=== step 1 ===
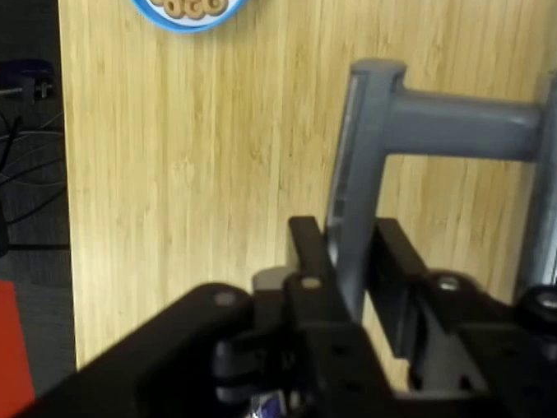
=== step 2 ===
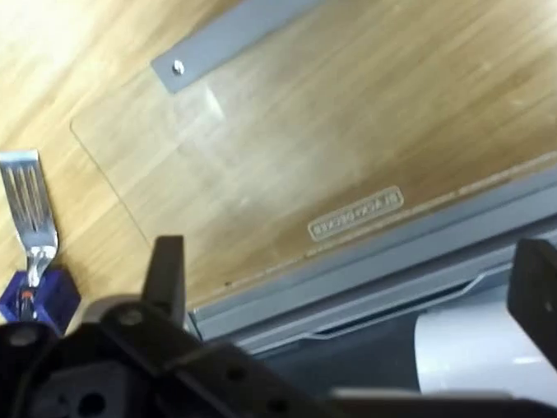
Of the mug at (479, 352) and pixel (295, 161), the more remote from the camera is pixel (295, 161).
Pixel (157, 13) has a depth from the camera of 398 mm.
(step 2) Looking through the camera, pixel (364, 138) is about 398 mm away.
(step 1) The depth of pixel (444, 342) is 117 mm.
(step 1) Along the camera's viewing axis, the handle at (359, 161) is 157 mm out.
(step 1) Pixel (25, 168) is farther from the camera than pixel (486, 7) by 957 mm.
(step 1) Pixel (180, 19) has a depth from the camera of 386 mm.
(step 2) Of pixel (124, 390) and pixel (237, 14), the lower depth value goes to pixel (124, 390).
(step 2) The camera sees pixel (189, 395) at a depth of 90 mm.
